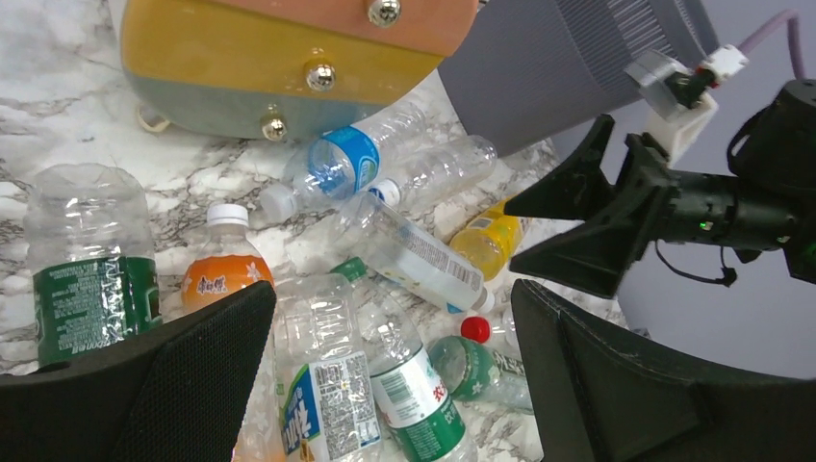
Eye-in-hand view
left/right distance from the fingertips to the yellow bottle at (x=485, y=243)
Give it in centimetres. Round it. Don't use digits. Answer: right by nine centimetres
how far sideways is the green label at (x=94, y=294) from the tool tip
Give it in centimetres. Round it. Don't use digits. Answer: left by seventeen centimetres
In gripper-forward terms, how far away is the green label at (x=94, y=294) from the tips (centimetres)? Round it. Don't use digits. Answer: four centimetres
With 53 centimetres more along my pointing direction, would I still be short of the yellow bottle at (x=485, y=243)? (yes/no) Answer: no
